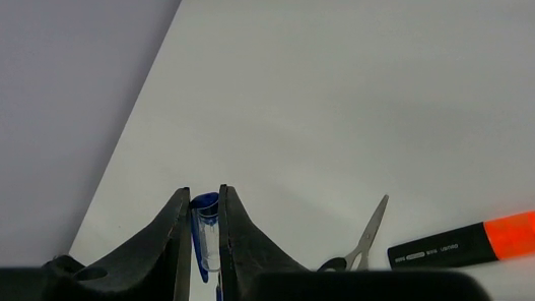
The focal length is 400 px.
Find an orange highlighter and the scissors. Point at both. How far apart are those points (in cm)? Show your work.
Orange highlighter: at (514, 236), depth ~ 26.4 cm
Scissors: at (369, 231), depth ~ 34.5 cm
Difference across the image ~ 6.9 cm
Depth difference = 34.5 - 26.4 = 8.1 cm
Straight-line distance = sqrt(difference across the image**2 + depth difference**2) = sqrt(6.9**2 + 8.1**2) = 10.6 cm
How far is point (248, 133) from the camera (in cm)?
48.4
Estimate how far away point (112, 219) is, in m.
0.614
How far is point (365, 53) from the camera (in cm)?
41.1
